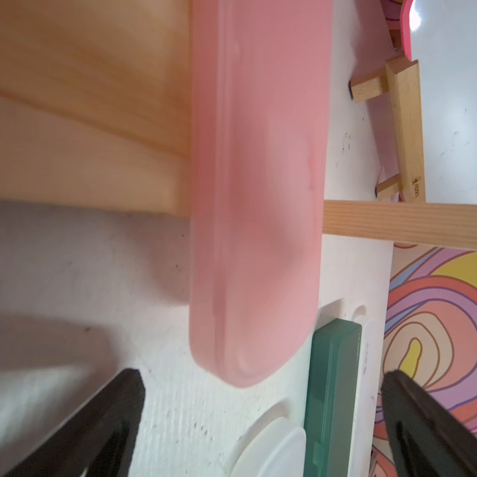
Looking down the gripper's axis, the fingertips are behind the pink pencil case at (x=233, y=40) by 33 mm.
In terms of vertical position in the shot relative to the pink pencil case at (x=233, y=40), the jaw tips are further down.
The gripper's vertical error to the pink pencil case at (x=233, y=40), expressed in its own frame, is 100 mm up.
